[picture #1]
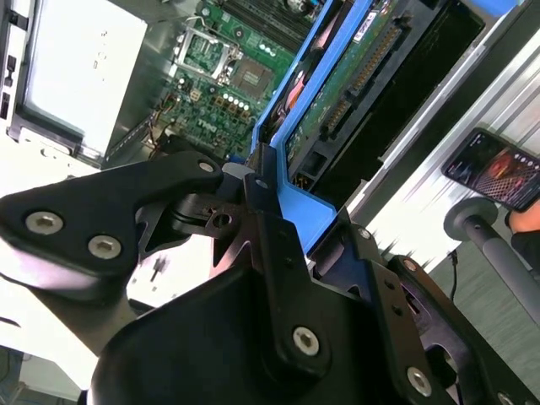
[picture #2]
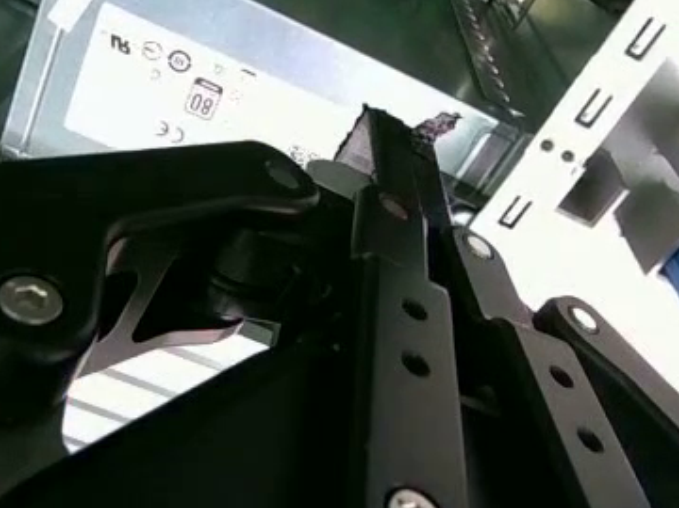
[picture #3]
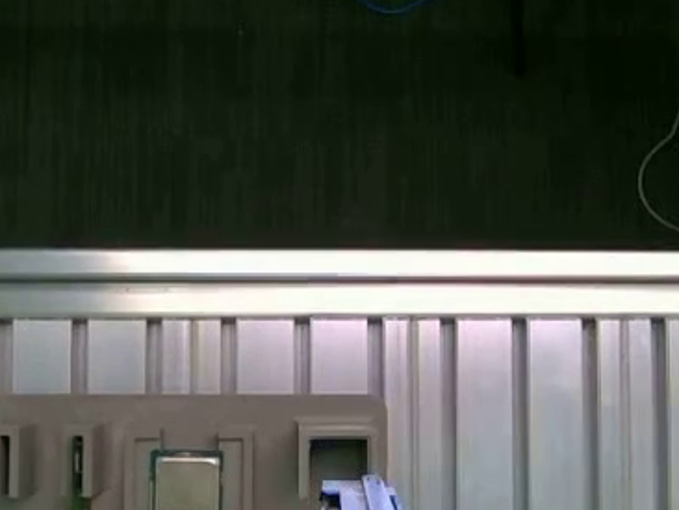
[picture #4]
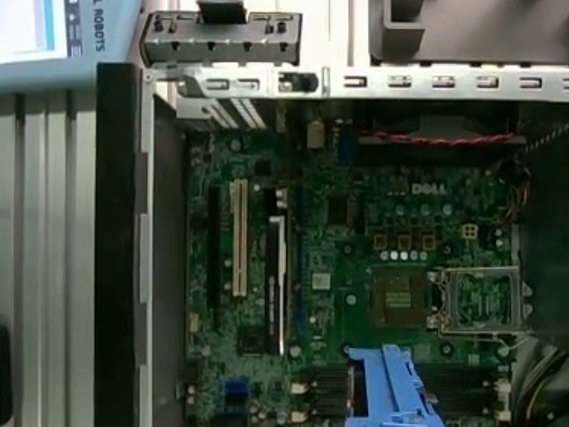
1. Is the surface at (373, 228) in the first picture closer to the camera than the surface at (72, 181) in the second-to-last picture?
yes
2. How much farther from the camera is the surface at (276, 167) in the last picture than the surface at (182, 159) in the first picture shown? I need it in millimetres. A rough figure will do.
352
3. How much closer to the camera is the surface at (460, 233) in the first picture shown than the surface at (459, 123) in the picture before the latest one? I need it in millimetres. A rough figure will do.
735
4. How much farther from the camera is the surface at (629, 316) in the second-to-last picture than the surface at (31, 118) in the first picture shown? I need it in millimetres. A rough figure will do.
109
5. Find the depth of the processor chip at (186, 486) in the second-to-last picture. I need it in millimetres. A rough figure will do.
361
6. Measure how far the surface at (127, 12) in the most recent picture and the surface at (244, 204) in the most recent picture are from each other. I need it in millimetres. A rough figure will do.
161
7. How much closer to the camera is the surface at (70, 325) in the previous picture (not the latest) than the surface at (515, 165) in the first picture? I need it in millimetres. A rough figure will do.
83
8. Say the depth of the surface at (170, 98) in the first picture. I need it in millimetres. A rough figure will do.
429
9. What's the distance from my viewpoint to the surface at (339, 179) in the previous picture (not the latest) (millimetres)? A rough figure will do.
1244
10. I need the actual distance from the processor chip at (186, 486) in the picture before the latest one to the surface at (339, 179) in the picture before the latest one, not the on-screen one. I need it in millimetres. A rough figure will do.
918
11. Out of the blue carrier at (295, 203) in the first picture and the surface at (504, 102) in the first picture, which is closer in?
blue carrier at (295, 203) in the first picture
